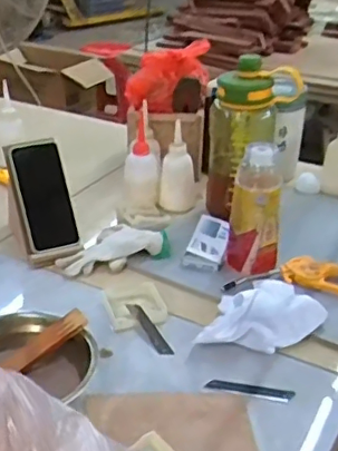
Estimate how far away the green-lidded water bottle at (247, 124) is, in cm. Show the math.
Endpoints: (294, 67), (207, 212)
Actual span ≈ 27.2 cm
Span in the image = √((294 − 207)² + (212 − 67)²) = 169 px
Focal length ≈ 620 px
Depth = focal length × actual span / span in the image = 620 × 27.2 / 169 = 99.8 cm
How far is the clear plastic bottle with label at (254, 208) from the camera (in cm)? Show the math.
Endpoints: (259, 142), (249, 274)
Actual span ≈ 18.8 cm
Span in the image = √((259 − 249)² + (274 − 142)²) = 132 px
Depth = focal length × actual span / span in the image = 620 × 18.8 / 132 = 88.3 cm
